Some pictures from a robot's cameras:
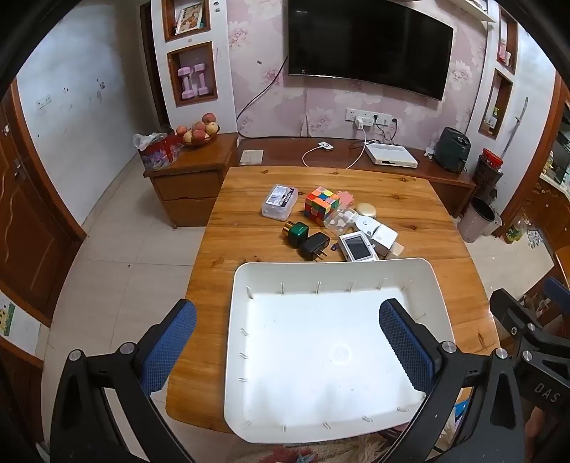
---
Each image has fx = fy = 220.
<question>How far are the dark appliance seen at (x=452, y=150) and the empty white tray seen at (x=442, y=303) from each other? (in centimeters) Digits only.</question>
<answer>143.4</answer>
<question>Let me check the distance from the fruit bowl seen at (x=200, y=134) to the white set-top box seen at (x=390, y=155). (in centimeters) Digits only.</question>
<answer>113.4</answer>
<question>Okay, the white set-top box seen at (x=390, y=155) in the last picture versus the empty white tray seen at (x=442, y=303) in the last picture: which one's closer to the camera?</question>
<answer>empty white tray</answer>
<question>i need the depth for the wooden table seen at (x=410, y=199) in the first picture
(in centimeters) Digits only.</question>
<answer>54.0</answer>
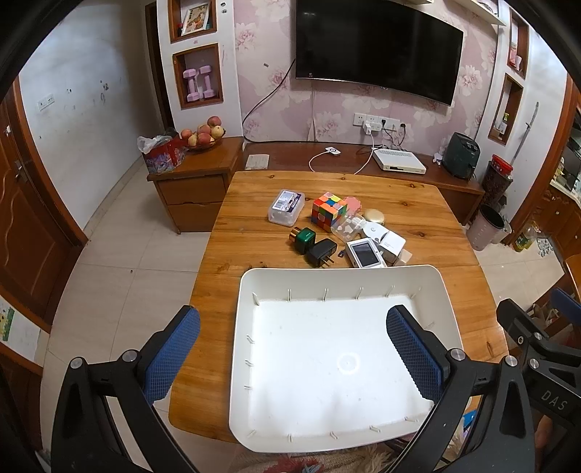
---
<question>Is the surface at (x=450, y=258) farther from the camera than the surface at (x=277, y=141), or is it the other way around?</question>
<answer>surface at (x=277, y=141)</answer>
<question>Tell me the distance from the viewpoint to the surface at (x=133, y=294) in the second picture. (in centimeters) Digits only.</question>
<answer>104.1</answer>
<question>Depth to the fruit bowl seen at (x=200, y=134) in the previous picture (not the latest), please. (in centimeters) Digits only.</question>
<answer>103.0</answer>
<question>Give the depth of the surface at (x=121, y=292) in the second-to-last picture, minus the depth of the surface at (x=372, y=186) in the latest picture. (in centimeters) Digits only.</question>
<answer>43.0</answer>
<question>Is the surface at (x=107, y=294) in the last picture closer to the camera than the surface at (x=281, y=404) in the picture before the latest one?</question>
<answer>no</answer>
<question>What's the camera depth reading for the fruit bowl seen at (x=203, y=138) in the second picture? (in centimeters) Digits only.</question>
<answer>103.0</answer>
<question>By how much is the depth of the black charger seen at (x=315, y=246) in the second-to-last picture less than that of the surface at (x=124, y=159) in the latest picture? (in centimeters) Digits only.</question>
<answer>133.5</answer>
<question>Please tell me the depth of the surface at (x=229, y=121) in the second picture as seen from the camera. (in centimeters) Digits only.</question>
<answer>117.2</answer>
